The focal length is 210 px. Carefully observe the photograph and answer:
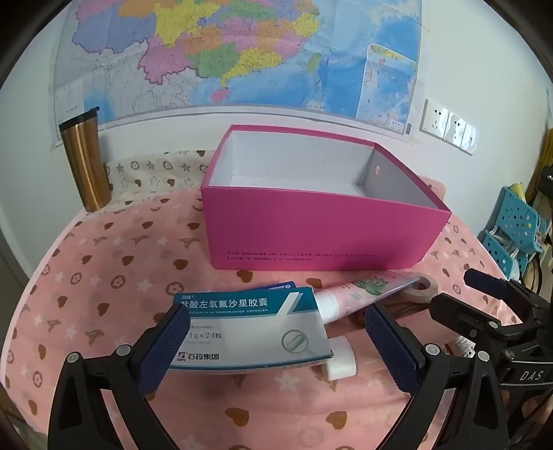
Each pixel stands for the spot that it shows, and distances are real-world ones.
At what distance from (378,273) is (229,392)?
21.3 cm

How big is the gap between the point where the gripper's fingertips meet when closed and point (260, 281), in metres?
0.105

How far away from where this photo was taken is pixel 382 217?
197 mm

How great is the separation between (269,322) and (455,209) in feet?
2.413

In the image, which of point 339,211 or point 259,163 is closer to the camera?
point 339,211

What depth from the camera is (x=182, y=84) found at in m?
0.294

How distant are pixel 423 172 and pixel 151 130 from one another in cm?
66.3

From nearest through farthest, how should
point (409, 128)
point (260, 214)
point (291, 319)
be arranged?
point (291, 319)
point (260, 214)
point (409, 128)

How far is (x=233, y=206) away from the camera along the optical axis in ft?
0.589

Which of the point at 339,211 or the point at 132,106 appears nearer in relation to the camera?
the point at 339,211

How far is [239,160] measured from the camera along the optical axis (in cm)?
38.2

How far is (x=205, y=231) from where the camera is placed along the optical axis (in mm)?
285

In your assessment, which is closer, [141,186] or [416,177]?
[416,177]

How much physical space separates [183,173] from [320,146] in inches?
10.93

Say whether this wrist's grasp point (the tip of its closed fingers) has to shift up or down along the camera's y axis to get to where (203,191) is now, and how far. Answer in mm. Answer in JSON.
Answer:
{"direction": "up", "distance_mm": 78}

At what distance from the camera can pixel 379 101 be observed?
33.6cm

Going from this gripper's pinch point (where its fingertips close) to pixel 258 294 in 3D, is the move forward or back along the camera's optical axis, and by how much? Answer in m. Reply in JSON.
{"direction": "forward", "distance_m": 0.036}

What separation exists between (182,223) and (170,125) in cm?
23.0

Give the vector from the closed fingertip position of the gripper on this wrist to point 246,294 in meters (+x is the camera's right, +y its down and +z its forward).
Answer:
(-0.024, 0.006, 0.035)

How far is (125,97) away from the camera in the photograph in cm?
28.0

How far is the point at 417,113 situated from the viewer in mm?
344

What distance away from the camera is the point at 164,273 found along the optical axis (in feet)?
0.727

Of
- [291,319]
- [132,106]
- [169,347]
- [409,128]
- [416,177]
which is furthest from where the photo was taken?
[409,128]

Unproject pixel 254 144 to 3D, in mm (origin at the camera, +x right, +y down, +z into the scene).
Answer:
(-42, -182, 361)

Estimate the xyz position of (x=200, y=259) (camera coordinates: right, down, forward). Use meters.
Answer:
(-0.093, 0.020, 0.246)

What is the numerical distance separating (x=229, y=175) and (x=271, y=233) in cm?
20.3

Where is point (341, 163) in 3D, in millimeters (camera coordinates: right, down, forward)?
(130, -162, 398)
